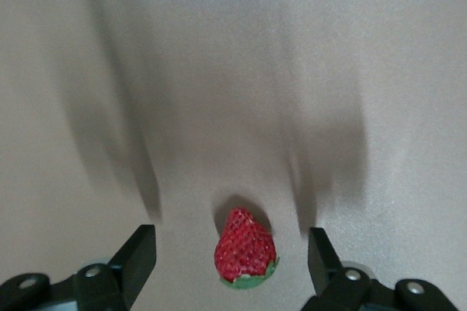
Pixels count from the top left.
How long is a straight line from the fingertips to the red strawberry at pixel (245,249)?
~2.7 centimetres
